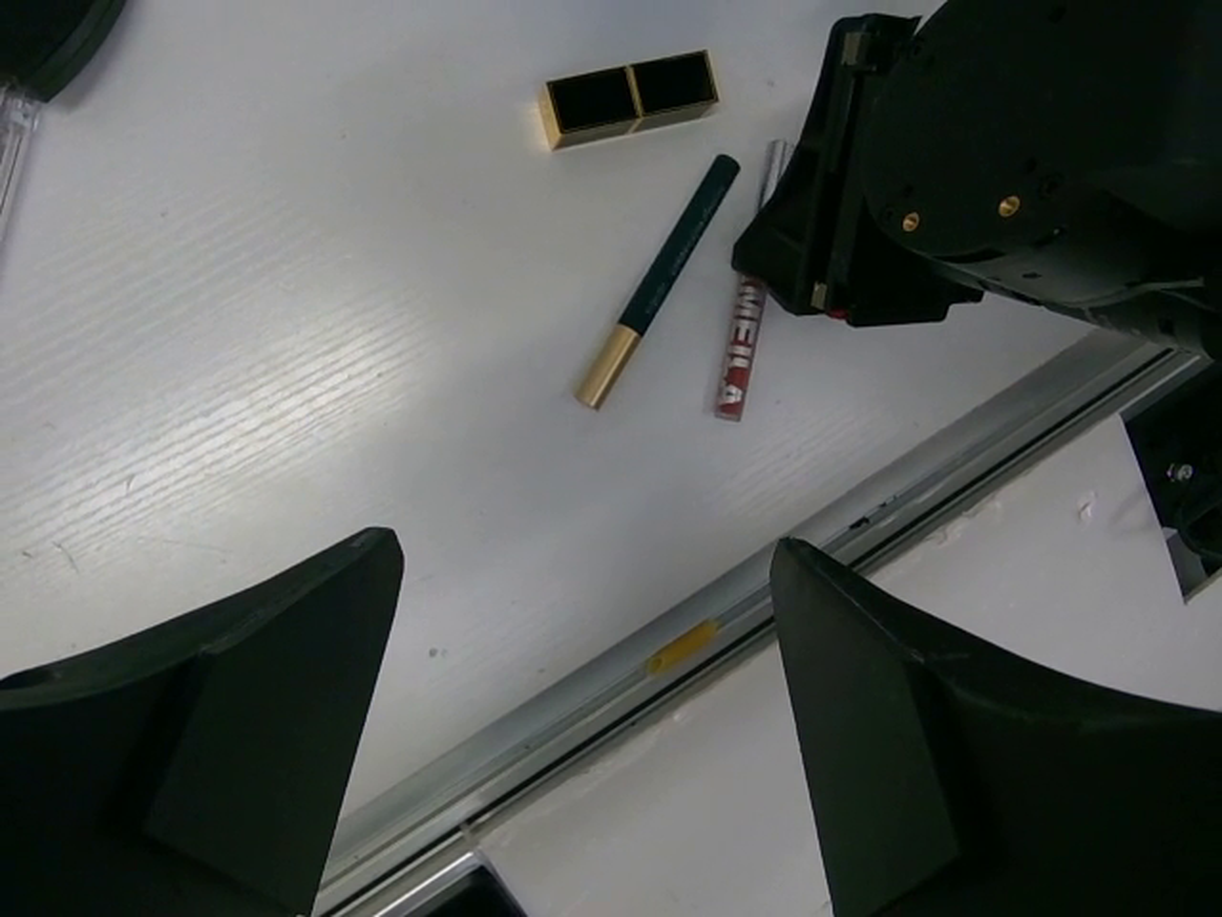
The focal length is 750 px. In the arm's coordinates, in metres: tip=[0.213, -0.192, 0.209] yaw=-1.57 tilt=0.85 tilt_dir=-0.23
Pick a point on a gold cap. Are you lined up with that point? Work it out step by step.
Gold cap: pixel (617, 352)
Spot straight below the gripper: (491, 475)
Gap right in the picture ≈ 0.055 m
Gap up in the picture ≈ 0.055 m
Picture right, in the arm's axes = (cos(yaw), sin(yaw)) = (cos(-1.57), sin(-1.57)) = (0.001, -1.000)
Picture up, in the arm's axes = (-sin(yaw), cos(yaw)) = (1.000, 0.001)
Move = gap right · picture right + gap up · picture up = 0.055 · (0.001, -1.000) + 0.055 · (1.000, 0.001) = (0.055, -0.055) m
New position = tip + move = (0.213, -0.192) + (0.055, -0.055) = (0.268, -0.247) m
Length of the move = √(0.055² + (-0.055)²) = 0.078 m
Lined up (within 0.02 m)? 0.078 ≥ 0.02, so no
